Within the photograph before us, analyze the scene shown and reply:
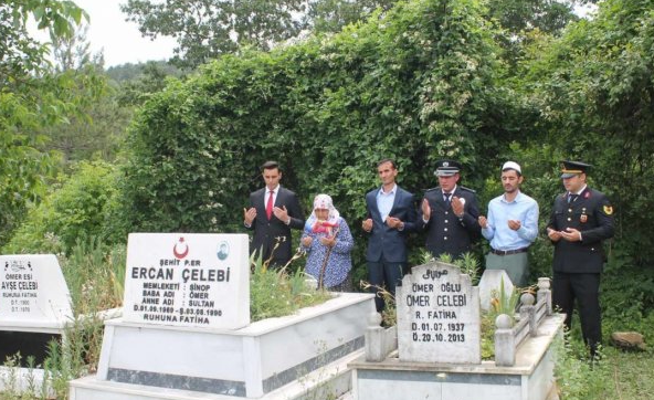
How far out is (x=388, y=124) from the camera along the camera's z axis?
26.3 feet

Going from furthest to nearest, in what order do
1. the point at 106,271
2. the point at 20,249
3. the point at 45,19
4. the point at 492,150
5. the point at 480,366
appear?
the point at 20,249 > the point at 492,150 > the point at 106,271 > the point at 45,19 > the point at 480,366

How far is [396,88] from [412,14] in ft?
2.62

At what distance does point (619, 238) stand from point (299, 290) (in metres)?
3.89

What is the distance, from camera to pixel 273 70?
8.99 metres

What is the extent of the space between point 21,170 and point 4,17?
152 centimetres

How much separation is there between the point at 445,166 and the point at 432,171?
1021mm

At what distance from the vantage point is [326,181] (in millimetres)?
8641

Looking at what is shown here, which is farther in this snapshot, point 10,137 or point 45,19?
point 10,137

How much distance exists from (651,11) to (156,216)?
6.17 meters

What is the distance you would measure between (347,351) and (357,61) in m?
3.98

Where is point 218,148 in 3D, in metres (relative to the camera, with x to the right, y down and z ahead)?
(-1.38, -0.65, 9.06)

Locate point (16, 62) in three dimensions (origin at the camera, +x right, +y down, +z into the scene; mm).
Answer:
(-3178, -1406, 7249)

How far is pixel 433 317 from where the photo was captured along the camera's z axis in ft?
14.0

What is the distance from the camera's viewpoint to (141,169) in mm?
9181

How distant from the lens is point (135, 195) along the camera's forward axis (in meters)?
9.36

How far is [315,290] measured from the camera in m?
6.07

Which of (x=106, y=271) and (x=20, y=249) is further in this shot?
(x=20, y=249)

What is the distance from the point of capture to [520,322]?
16.1ft

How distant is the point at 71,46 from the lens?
31.0m

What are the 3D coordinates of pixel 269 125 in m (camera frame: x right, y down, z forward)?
(-0.75, -0.96, 9.21)

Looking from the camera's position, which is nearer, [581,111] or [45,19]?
[45,19]

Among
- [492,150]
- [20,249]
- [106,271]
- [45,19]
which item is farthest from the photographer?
[20,249]
